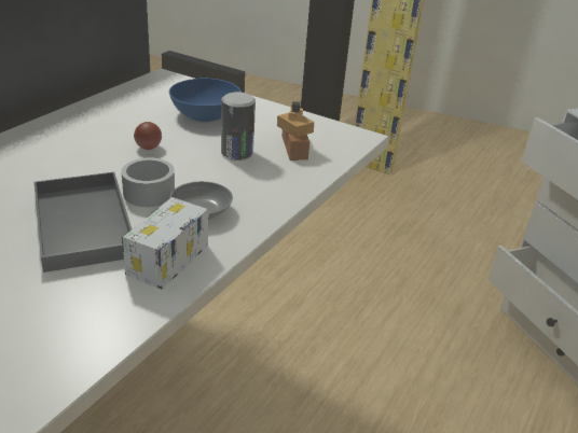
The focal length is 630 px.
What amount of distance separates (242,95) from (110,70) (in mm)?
518

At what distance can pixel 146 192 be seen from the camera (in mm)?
1067

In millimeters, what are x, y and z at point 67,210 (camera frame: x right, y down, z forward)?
(-380, -10, 1051)

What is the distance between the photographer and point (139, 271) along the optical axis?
2.971ft

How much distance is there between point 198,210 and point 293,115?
38.9 cm

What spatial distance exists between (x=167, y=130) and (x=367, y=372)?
109.8cm

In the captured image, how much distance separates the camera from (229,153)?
4.064ft

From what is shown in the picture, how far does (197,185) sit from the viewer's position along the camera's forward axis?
111.3 centimetres

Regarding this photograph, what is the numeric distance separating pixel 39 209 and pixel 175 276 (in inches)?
11.66

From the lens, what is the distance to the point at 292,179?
120.0cm

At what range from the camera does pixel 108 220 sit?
40.77 inches

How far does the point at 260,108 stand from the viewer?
1.47 m

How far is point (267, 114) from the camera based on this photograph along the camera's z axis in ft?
4.74

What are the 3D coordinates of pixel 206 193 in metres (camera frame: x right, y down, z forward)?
(-0.148, -0.041, 1.114)

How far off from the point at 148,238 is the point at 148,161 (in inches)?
11.05

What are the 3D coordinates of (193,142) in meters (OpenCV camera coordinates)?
(-0.200, -0.155, 1.301)

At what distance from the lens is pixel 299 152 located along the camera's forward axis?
1.26 metres
